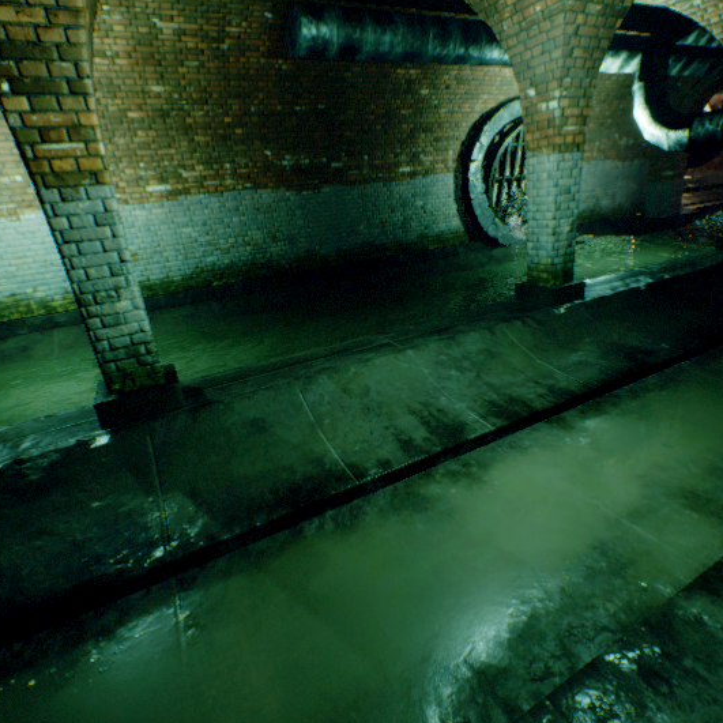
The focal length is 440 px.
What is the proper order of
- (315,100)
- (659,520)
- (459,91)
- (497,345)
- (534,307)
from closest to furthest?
(659,520) → (497,345) → (534,307) → (315,100) → (459,91)

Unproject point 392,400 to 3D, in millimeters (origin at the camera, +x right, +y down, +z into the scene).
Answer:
(299, 362, 4027)

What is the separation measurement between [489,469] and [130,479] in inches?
105

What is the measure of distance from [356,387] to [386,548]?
1713 millimetres

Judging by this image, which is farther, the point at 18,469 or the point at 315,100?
the point at 315,100

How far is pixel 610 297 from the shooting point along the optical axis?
18.7 feet

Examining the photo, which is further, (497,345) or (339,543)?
(497,345)

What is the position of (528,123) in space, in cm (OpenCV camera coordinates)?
(202, -286, 512)

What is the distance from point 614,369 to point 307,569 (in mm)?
3587

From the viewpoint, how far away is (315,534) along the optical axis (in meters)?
2.86

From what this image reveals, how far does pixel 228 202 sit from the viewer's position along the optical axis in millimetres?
8167

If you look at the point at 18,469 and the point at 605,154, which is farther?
the point at 605,154

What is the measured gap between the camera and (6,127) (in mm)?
6462

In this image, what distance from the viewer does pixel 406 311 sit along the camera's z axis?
7.97 meters

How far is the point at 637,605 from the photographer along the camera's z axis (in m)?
2.12

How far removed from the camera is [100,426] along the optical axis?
364cm

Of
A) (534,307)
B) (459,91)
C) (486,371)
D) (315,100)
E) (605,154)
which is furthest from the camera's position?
(605,154)

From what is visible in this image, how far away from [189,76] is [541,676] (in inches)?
335

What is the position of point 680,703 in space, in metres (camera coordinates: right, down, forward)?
(1.19, 1.27, 1.60)

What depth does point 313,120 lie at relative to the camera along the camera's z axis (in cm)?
824

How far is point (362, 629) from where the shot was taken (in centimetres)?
219

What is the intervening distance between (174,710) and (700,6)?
10529mm

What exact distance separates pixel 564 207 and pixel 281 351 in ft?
13.4
